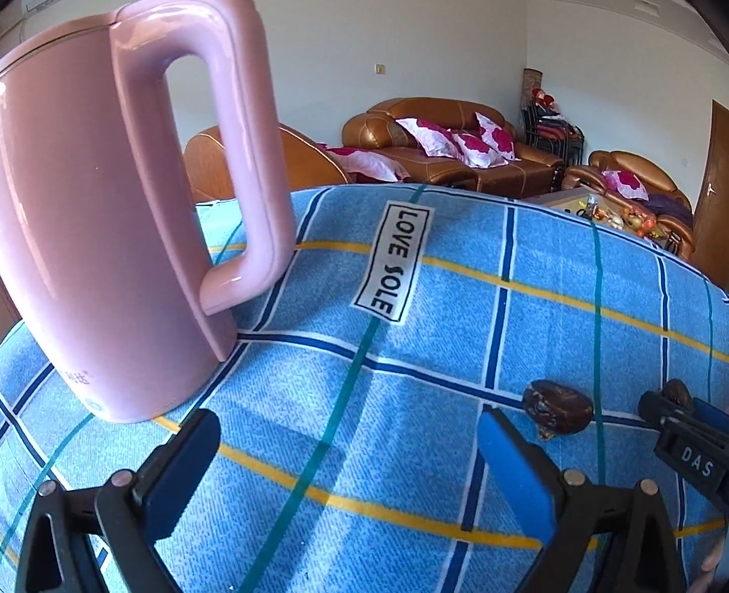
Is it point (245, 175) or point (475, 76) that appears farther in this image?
point (475, 76)

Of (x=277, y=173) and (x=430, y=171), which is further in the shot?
(x=430, y=171)

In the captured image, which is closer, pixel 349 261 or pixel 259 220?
pixel 259 220

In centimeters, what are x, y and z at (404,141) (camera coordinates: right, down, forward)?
(28.6, -108.2, 196.7)

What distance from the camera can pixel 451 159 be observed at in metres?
1.804

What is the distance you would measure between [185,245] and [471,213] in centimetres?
19.4

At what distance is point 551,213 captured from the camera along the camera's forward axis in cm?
21.8

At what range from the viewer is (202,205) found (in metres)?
0.326

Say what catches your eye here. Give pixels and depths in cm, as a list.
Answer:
- tall pink kettle [92,239]: 9.2 cm

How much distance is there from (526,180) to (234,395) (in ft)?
8.745

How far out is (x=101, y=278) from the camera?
10.1 centimetres

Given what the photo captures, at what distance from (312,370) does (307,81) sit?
2276 mm

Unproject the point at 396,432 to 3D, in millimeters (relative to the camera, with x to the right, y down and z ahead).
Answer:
(16, 64, 138)

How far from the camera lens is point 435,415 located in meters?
0.145

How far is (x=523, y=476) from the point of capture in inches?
2.72

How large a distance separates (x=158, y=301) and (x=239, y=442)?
0.266ft

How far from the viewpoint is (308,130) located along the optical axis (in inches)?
78.64

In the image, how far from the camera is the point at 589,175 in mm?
2314
